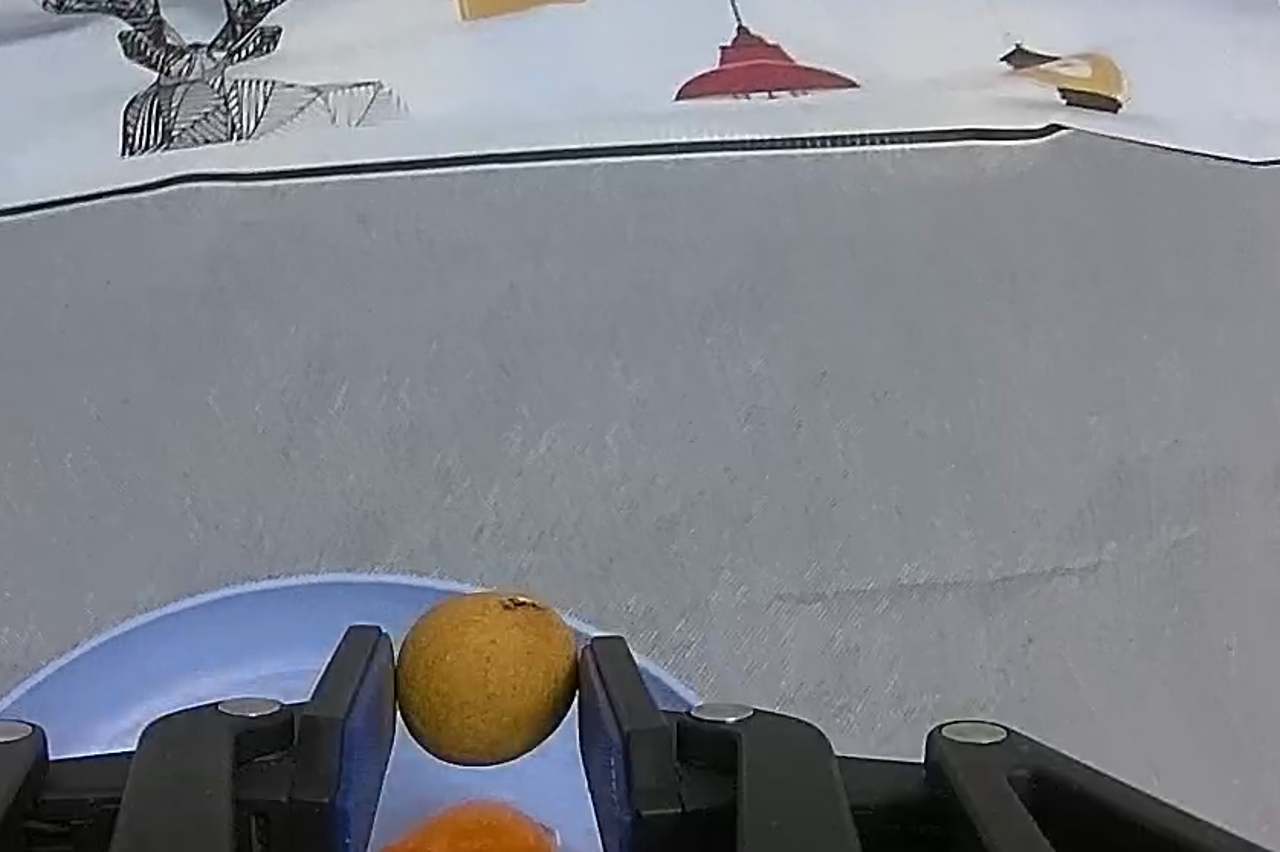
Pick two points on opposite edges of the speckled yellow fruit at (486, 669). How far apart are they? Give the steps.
True size ~ 2.3 cm
Edges: (483, 767), (489, 592)
Size in pixels = sqrt((489 - 483)**2 + (767 - 592)**2) = 175 px
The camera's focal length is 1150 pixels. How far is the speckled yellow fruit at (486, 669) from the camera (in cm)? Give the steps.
Distance = focal length * true size / size in pixels = 1150 * 2.3 / 175 = 15.1 cm
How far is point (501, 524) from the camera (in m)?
0.310
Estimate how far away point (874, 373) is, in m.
0.342
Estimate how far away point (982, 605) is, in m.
0.277
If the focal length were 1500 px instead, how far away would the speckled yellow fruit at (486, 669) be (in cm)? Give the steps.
Distance = focal length * true size / size in pixels = 1500 * 2.3 / 175 = 19.7 cm
